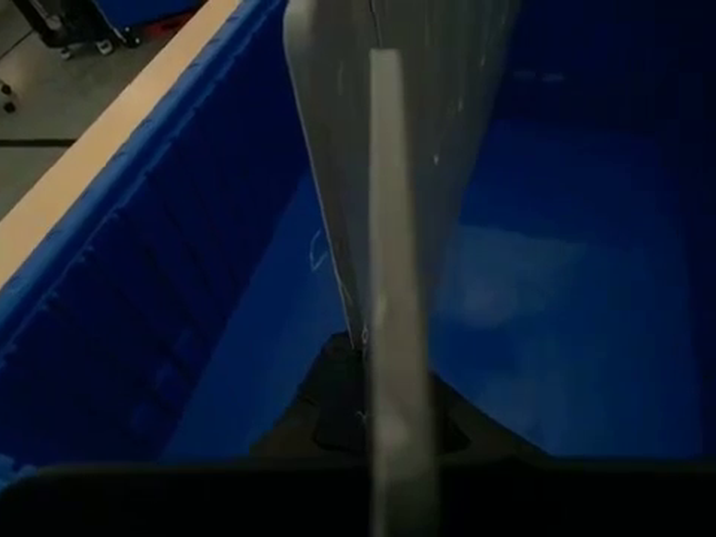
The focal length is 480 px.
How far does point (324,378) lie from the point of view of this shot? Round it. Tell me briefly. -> The distance between the lens and point (324,378) is 8cm.
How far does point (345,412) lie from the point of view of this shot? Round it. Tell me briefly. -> The distance between the lens and point (345,412) is 7cm.
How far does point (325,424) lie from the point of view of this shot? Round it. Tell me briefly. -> The distance between the lens and point (325,424) is 6cm.
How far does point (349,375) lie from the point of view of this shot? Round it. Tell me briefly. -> The distance between the lens and point (349,375) is 8cm.
